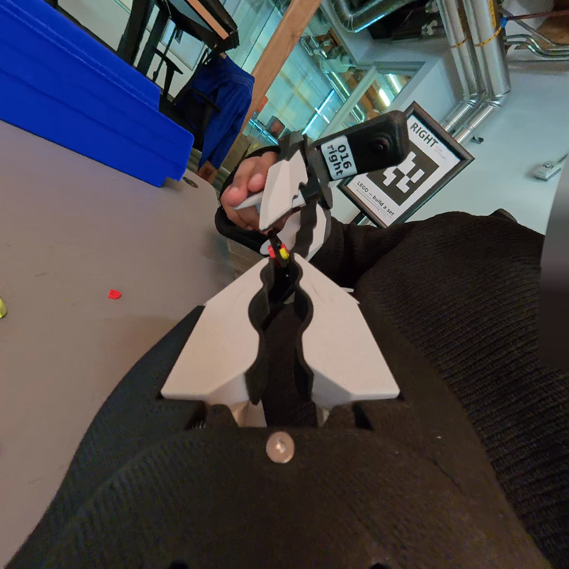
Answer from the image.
### Any idea how far pixel (373,60) is from pixel (175,363)?
1: 453 centimetres 2: 211 centimetres 3: 971 centimetres 4: 2084 centimetres
1

### Estimate depth: pixel (387,79).
1: 681 centimetres 2: 338 centimetres
2

### what depth is pixel (373,60) at
1: 321 centimetres 2: 1270 centimetres 3: 638 centimetres 4: 161 centimetres
1

### Find the distance between pixel (528,249) and the camera.
1: 54 centimetres 2: 117 centimetres 3: 11 centimetres 4: 25 centimetres
4

### Depth of pixel (512,502) from the viewer?
1: 51 centimetres 2: 91 centimetres 3: 16 centimetres 4: 28 centimetres
3

